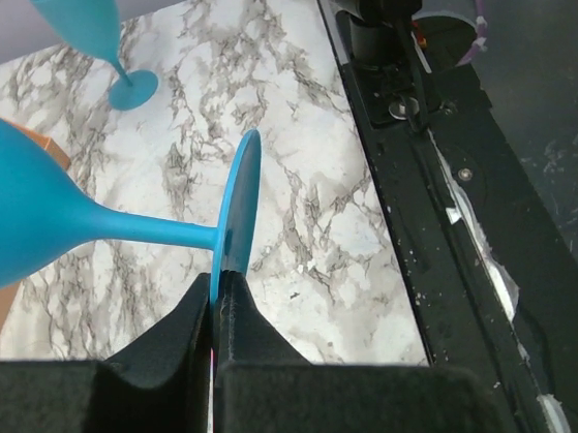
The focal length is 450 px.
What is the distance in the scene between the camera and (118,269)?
44.9 centimetres

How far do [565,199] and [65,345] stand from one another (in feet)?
1.54

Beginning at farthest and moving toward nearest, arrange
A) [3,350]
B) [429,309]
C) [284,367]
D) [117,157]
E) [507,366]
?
1. [117,157]
2. [3,350]
3. [429,309]
4. [507,366]
5. [284,367]

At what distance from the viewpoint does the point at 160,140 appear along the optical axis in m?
0.54

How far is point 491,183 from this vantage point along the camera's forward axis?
1.367 feet

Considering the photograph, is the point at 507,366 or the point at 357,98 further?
the point at 357,98

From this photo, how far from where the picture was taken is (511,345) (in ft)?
1.13

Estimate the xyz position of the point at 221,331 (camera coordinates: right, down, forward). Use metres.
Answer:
(-0.014, 0.024, 0.093)

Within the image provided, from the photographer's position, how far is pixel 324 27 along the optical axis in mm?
581

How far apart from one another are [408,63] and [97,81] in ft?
1.40

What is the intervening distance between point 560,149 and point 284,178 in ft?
0.82

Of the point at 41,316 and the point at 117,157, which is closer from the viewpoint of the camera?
the point at 41,316

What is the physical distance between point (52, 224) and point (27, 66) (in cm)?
69.6

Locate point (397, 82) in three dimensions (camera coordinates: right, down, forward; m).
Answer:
(0.113, -0.142, 0.490)

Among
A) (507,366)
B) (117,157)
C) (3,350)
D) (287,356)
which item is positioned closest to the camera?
(287,356)

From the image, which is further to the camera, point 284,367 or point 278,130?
point 278,130

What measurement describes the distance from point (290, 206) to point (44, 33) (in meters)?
0.60

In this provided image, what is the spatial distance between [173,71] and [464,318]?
47.0cm

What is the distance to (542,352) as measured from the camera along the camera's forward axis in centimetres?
33.8

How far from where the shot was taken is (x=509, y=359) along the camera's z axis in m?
0.34

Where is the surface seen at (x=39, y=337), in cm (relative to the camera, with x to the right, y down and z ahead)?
(-25.2, 12.2, 42.3)

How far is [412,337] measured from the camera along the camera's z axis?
36.1 cm

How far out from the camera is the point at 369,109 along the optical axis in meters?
0.48
